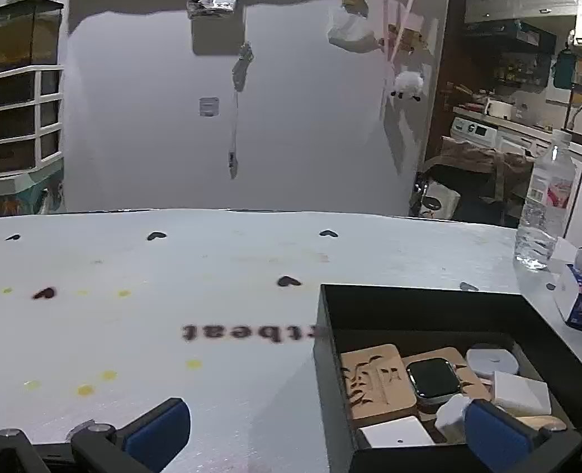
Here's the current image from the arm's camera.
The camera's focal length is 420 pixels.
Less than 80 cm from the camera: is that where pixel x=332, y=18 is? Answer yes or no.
no
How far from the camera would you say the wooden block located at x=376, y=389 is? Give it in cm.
28.1 cm
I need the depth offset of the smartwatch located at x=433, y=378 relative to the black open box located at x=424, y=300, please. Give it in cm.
-6.3 cm
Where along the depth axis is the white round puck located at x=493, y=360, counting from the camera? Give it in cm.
33.1 cm
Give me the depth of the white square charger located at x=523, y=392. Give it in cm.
27.1 cm
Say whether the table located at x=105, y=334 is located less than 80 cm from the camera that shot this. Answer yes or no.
yes
